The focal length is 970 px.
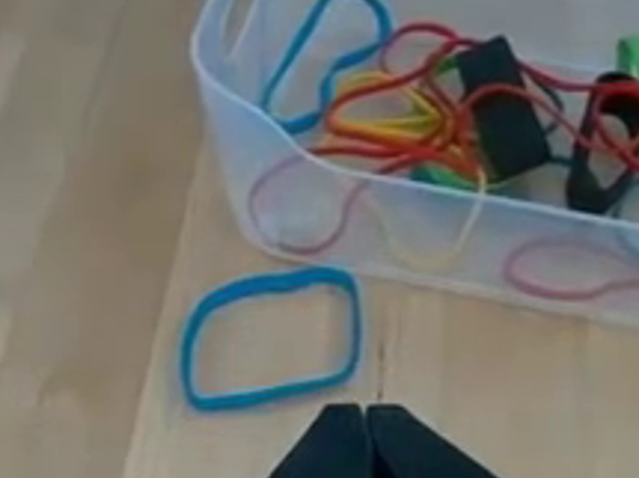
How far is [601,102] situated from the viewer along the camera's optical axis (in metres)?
0.35

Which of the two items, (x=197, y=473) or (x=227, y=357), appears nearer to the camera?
(x=197, y=473)

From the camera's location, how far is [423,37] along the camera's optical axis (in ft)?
1.31

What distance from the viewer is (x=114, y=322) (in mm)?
313

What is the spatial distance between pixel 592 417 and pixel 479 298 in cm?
5.3

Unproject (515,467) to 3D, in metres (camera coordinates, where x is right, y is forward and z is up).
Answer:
(0.058, 0.287, -0.069)

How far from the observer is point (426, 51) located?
1.285 feet

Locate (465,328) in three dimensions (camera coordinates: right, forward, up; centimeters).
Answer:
(4.7, 31.6, -2.9)

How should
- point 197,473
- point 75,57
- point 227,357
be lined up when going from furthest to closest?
point 75,57 → point 227,357 → point 197,473

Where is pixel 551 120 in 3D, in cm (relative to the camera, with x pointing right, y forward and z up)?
(8.7, 37.0, 4.4)

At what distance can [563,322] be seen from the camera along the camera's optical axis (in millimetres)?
319

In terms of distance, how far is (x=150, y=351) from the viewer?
307 mm

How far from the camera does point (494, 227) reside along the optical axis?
0.29 m

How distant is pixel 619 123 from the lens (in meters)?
0.37

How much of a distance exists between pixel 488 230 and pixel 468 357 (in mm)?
45

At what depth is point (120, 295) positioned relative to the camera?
319 mm

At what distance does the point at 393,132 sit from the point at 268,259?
0.07 m

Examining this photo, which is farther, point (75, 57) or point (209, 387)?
point (75, 57)

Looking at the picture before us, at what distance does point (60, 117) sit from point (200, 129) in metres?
0.05

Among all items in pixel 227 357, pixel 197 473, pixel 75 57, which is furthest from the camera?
pixel 75 57

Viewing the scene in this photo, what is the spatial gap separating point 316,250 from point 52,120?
120 mm
